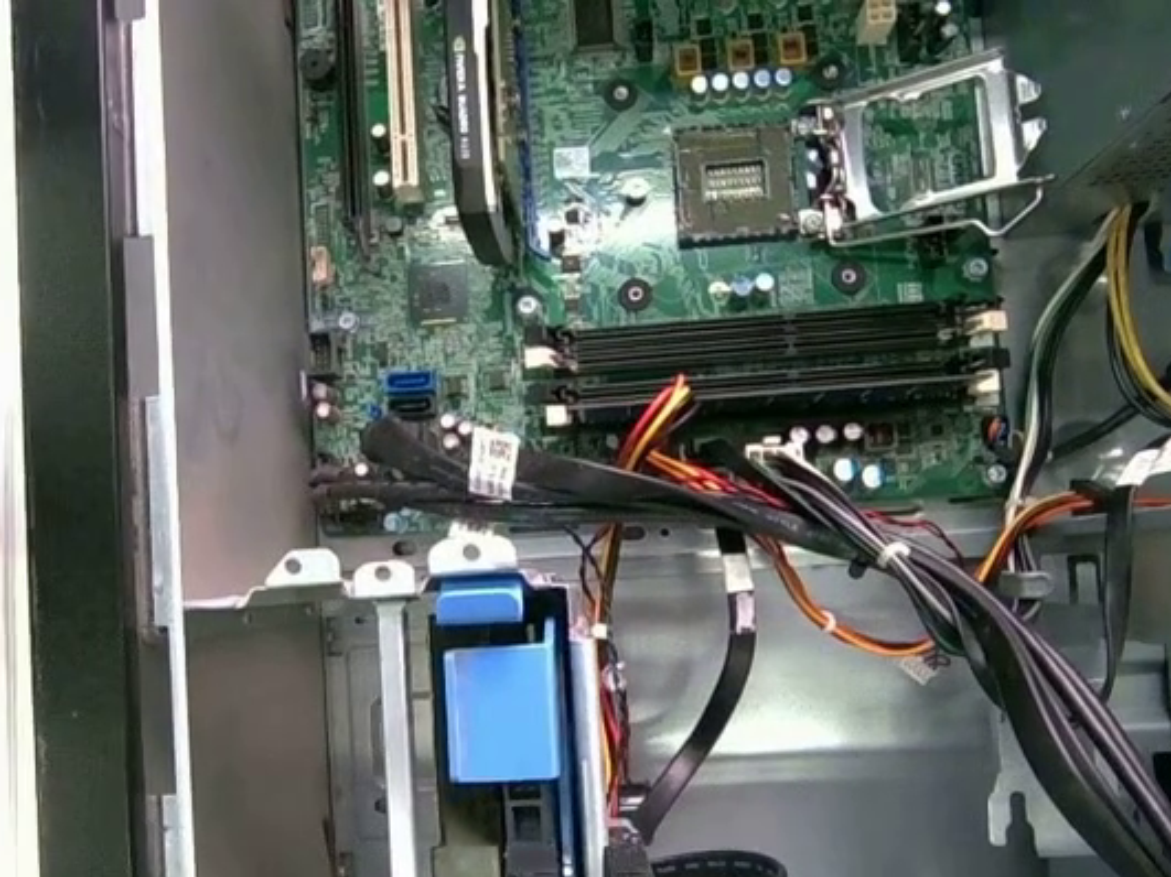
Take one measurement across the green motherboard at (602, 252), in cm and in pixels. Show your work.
Real size ~ 24.1 cm
Edges: (307, 252), (989, 252)
Apparent size = 989 - 307 = 682 px
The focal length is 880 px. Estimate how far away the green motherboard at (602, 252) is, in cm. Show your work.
Depth = focal length * real size / apparent size = 880 * 24.1 / 682 = 31.1 cm
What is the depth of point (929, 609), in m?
0.232
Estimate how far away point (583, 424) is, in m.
0.306
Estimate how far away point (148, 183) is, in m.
0.170
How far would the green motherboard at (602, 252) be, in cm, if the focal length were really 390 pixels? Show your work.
Depth = focal length * real size / apparent size = 390 * 24.1 / 682 = 13.8 cm
